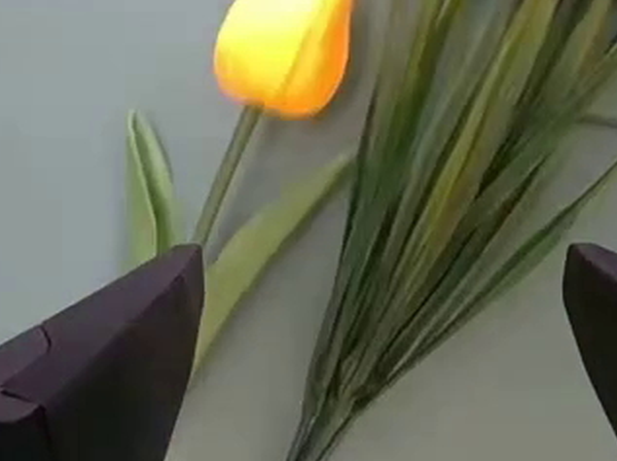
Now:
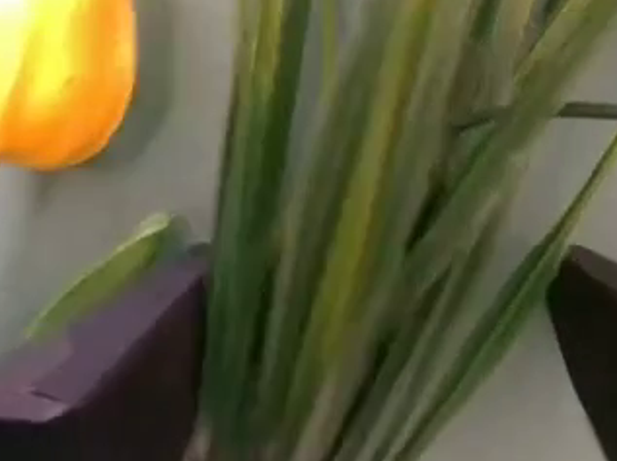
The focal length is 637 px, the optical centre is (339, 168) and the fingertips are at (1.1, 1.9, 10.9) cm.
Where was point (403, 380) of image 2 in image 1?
[470, 273]
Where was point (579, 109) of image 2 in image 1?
[611, 127]
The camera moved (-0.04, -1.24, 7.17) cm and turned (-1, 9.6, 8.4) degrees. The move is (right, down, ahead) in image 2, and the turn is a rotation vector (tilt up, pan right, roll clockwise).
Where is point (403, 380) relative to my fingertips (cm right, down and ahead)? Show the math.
Match in image 1: (470, 273)
Lens distortion: small
Without the rotation = (470, 273) rotated by (1, -9.6, -8.4) degrees = (374, 247)
Shift in y = 247 − 380 = -133 px
Pixels from centre = 247 − 168 = 79 px
Depth = (focal length × move down − pixels from centre × move ahead) ÷ shift = (637 × (-1.24) − 79 × 7.17) ÷ (-133) = (-789.88 − 566.43) ÷ (-133) = -1356.31 ÷ (-133) = 10.2 cm
Right of the camera = (x − centre x) × depth ÷ focal length = (403 − 339) × 10.2 ÷ 637 = 1.0 cm
Down from the camera = (y − centre y) × depth ÷ focal length = (380 − 168) × 10.2 ÷ 637 = 3.4 cm
Offset = (right, down, depth) − fingertips = (1.0, 3.4, 10.2) − (1.1, 1.9, 10.9) = (-0.1, 1.5, -0.7) cm
Would the fingertips close on that exact spot? maybe
